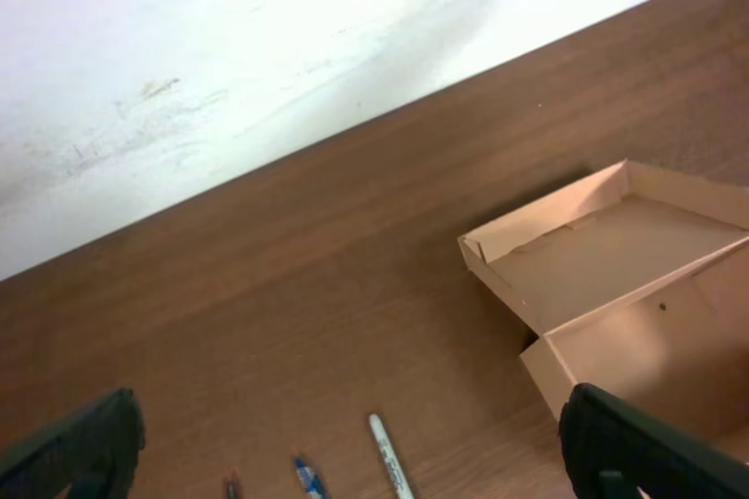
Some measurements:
The lateral and vertical move bringing the gripper in line with the marker near (393, 466) is three centimetres right and thirty centimetres down.
The box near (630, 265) is located thirty-seven centimetres from the end effector's fingertips.
The alignment correction needed for the blue pen in the gripper frame is five centimetres left and thirty-one centimetres down.
The approach-axis offset between the TCP and the blue pen is twenty-two centimetres.
